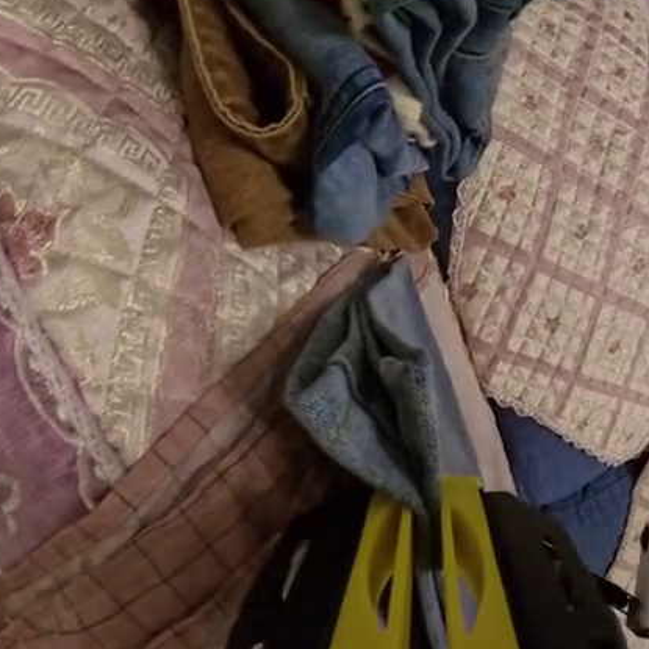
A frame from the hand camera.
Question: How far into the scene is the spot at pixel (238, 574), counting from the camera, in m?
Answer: 0.19 m

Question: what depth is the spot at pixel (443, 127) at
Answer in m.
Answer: 0.45 m

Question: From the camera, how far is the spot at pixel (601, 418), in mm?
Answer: 915 mm

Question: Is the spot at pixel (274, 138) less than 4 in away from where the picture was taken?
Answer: No

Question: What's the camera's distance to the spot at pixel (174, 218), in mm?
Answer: 237 mm

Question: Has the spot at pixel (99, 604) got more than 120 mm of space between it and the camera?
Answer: Yes

